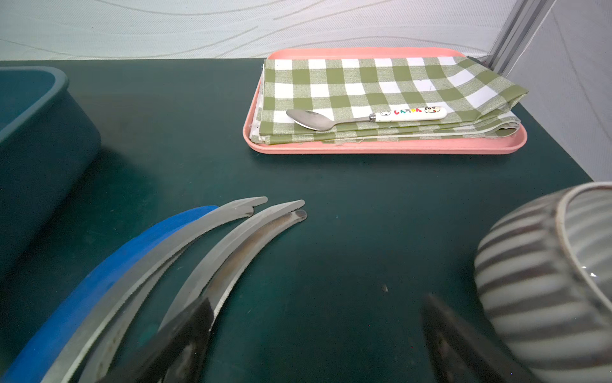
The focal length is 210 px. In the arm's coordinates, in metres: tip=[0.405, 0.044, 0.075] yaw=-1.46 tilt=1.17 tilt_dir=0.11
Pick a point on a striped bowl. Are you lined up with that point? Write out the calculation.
Striped bowl: at (542, 262)
Going straight down, the gripper lands at: (311, 335)
Gap right in the image ≈ 0.110 m
Gap up in the image ≈ 0.018 m
Image right, in the arm's axes = (cos(yaw), sin(yaw)) = (cos(-1.46), sin(-1.46)) = (0.111, -0.994)
Image up, in the arm's axes = (-sin(yaw), cos(yaw)) = (0.994, 0.111)
Move = gap right × image right + gap up × image up = 0.110 × (0.111, -0.994) + 0.018 × (0.994, 0.111) = (0.030, -0.107) m
Target = tip + move = (0.405, 0.044) + (0.030, -0.107) = (0.435, -0.063) m
Distance to move = √(0.030² + (-0.107)²) = 0.111 m
Lined up (within 0.02 m)? 0.111 ≥ 0.02, so no
